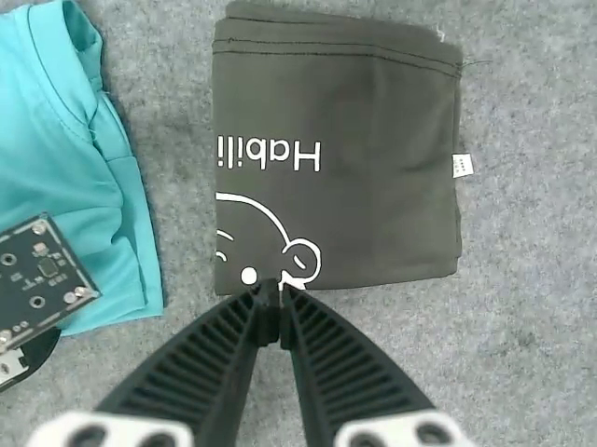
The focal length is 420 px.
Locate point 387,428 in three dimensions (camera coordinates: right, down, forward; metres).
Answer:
(0.014, 0.036, 0.073)

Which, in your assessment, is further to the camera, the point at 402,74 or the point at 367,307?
the point at 367,307

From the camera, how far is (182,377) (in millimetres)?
89

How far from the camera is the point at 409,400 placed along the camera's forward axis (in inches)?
3.30

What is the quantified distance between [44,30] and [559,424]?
1.429ft

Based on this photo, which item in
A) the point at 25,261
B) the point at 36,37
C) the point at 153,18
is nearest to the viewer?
the point at 25,261

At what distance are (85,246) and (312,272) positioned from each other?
0.465ft

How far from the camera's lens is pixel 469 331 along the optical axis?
0.307 metres

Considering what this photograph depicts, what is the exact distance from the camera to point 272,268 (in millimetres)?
271

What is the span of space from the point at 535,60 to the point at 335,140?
0.526 feet

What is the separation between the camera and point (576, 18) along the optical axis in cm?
30.2

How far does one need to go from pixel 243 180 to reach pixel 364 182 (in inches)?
3.02

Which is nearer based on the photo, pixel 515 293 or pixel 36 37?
pixel 36 37

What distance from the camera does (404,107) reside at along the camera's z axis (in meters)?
0.270

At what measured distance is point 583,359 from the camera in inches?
12.49

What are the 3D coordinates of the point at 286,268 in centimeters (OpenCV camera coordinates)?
(-1.3, 2.9, 27.2)

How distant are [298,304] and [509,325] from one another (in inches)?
9.62

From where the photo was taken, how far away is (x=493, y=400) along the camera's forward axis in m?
0.311

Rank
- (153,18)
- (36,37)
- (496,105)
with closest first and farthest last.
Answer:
1. (36,37)
2. (153,18)
3. (496,105)

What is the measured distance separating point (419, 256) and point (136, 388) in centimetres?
21.5

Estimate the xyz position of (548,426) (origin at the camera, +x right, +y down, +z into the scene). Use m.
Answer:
(0.181, 0.153, 0.317)

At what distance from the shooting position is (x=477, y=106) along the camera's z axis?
298 mm

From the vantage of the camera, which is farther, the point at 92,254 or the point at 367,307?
the point at 367,307
